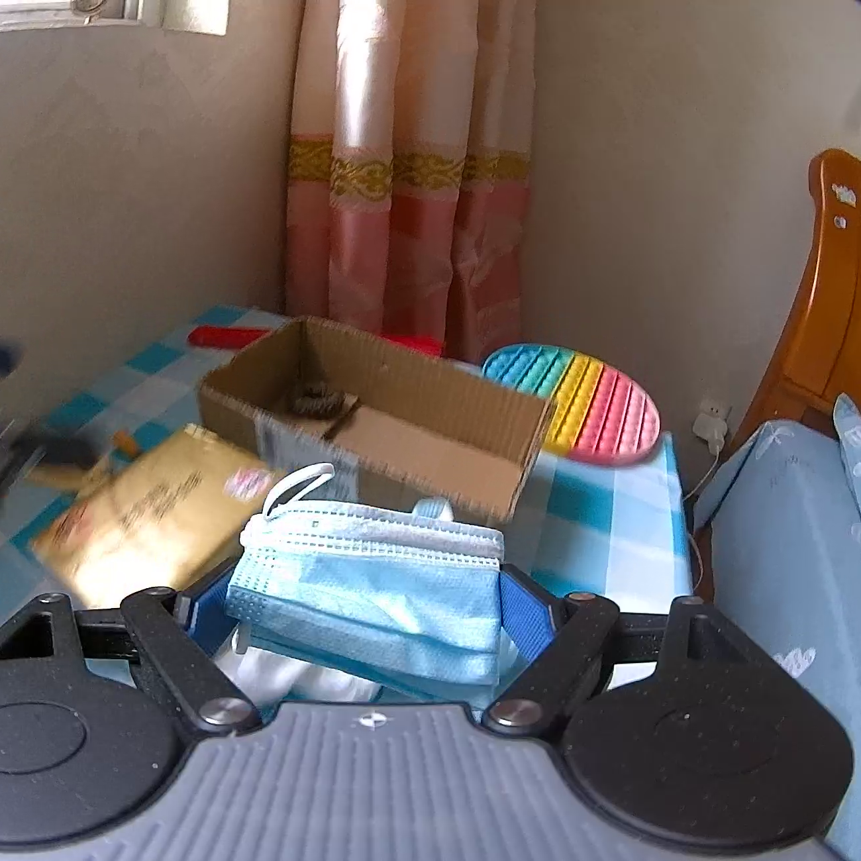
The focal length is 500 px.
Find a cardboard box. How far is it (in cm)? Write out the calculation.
Pixel: (424, 428)
Edges: (217, 369), (526, 477)
Span in the image = √((526 - 217)² + (477 - 369)²) = 327 px
Physical span ≈ 24.5 cm
Distance from the camera = focal length × physical span / span in the image = 500 × 24.5 / 327 = 37.5 cm
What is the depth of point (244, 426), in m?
0.31
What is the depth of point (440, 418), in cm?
39.3
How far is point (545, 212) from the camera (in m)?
0.94
